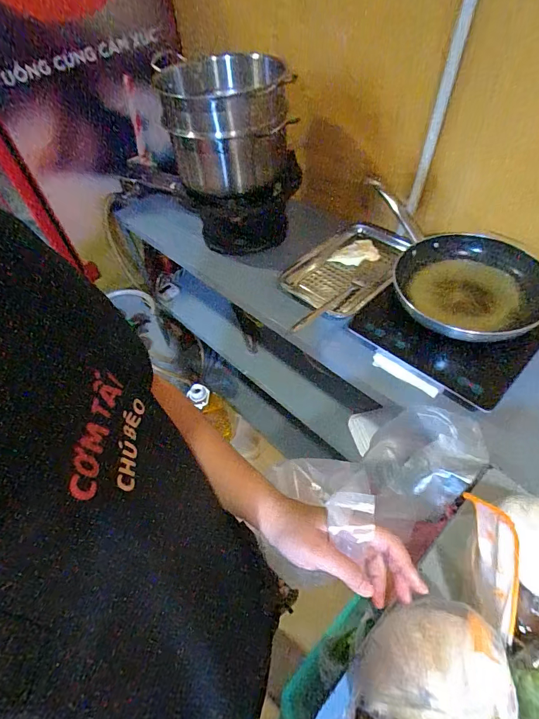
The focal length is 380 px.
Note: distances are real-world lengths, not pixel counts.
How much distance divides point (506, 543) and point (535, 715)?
0.14 metres

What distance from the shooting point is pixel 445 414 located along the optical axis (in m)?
0.56

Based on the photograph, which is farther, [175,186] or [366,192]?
[175,186]

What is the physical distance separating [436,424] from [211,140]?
68.3cm

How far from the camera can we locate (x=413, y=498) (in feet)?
1.71

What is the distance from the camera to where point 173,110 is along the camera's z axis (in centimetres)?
72.5

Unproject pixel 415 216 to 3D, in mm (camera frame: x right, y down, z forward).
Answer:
(360, -352, 930)

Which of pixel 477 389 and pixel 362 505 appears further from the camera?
pixel 477 389

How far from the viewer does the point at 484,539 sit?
1.254 feet

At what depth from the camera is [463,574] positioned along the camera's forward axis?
0.46 metres

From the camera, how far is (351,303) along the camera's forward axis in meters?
0.79

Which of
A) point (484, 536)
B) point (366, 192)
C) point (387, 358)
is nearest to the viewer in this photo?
point (484, 536)

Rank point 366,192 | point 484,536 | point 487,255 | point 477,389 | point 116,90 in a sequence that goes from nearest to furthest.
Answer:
point 484,536, point 477,389, point 487,255, point 366,192, point 116,90

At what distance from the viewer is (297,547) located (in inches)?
13.75

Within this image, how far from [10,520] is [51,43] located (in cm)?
108.6

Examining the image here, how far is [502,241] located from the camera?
0.79 m

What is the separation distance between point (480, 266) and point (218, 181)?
1.990ft

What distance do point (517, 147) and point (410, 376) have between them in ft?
1.69

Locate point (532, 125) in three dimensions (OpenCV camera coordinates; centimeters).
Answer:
(49.1, -43.6, 70.4)

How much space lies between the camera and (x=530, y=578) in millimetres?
390

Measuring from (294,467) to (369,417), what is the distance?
538 millimetres

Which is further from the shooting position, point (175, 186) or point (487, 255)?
point (175, 186)

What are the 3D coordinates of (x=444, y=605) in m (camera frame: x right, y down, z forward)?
(0.173, 0.244, 0.375)
